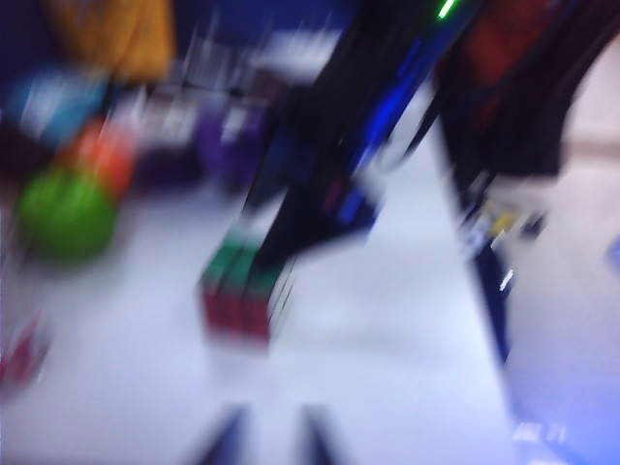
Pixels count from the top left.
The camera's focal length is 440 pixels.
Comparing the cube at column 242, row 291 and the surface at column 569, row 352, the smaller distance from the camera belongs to the cube at column 242, row 291.
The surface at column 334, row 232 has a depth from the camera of 261 millimeters.
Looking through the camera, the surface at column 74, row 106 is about 526 millimeters away.
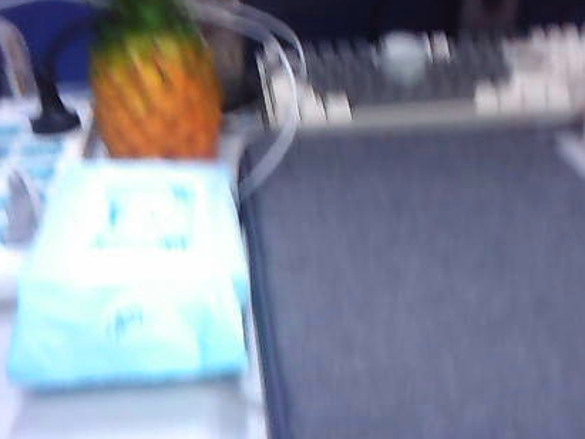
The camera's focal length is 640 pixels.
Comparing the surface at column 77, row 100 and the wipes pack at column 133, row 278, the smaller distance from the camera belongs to the wipes pack at column 133, row 278.
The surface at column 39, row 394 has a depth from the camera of 340 millimeters.
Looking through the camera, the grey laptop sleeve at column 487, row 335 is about 341 millimeters away.
